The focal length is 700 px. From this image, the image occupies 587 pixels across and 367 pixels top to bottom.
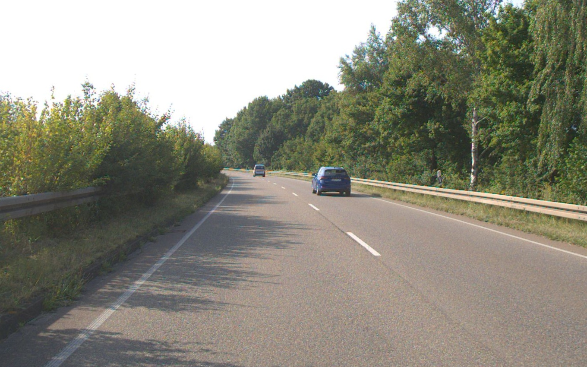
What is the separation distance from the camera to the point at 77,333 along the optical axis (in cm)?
636

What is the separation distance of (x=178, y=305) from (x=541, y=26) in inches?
704

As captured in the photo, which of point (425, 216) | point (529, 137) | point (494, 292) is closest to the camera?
point (494, 292)

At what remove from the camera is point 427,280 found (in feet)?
31.2

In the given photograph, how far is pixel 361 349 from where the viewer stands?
19.5ft

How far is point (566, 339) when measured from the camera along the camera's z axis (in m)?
6.37

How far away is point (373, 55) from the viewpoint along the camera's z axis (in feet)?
191

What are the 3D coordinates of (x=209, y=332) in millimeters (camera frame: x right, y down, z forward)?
(-781, 1315, 6508)

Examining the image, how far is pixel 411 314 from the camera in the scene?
7323mm

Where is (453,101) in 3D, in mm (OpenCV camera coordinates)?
(9132, -4484, 39807)

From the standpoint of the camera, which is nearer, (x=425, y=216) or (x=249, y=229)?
(x=249, y=229)

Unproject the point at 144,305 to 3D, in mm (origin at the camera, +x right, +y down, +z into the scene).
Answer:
(-1638, 1276, 7691)

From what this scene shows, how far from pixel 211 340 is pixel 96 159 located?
6670mm

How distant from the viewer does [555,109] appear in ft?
76.8

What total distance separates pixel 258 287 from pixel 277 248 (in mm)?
4039

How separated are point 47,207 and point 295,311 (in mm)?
5535

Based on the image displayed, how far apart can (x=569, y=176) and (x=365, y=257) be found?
1631cm

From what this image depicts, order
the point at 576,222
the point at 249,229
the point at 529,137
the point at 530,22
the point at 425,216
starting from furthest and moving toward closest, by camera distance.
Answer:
1. the point at 529,137
2. the point at 530,22
3. the point at 425,216
4. the point at 249,229
5. the point at 576,222

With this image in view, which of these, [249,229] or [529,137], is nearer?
[249,229]

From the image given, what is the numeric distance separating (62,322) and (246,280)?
9.80 feet

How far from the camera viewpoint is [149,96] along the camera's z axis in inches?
819

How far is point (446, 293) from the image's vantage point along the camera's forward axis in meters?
8.53

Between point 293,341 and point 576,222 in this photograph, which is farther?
point 576,222
